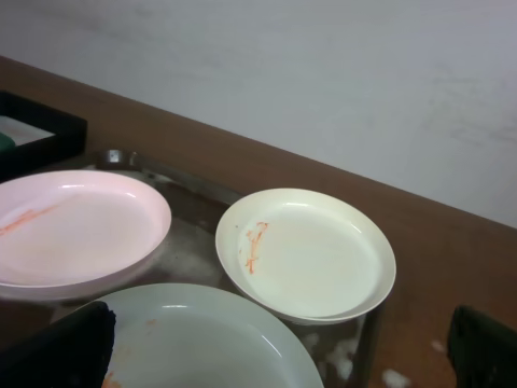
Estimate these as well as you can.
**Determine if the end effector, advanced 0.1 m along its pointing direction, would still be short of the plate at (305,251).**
yes

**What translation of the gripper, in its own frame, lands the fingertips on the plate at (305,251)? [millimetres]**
28 mm right, then 151 mm down, then 257 mm forward

